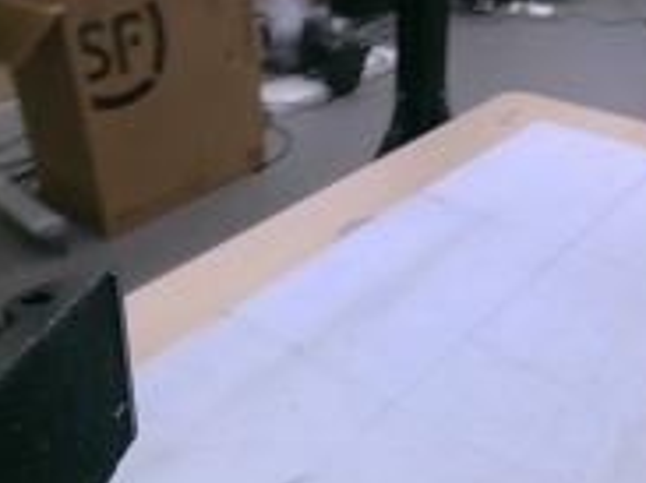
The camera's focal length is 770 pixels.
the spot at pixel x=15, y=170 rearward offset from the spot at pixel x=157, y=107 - 1.1 feet
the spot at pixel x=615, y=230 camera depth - 1.8 feet
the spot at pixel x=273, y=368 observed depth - 1.4 feet
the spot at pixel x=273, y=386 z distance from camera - 1.4 feet
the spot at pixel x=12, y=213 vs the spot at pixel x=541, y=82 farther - the spot at pixel x=541, y=82
